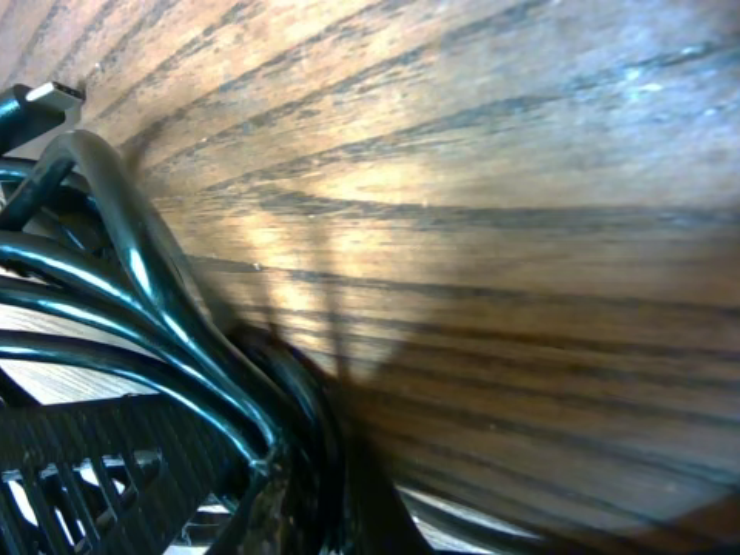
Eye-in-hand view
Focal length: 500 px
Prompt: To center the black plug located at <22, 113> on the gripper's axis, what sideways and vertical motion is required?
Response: left: 6 centimeters; up: 6 centimeters

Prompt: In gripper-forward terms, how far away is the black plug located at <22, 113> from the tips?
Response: 3 centimeters

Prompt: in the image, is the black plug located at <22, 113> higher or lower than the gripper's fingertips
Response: higher

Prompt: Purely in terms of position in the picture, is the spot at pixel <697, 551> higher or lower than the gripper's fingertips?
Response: lower

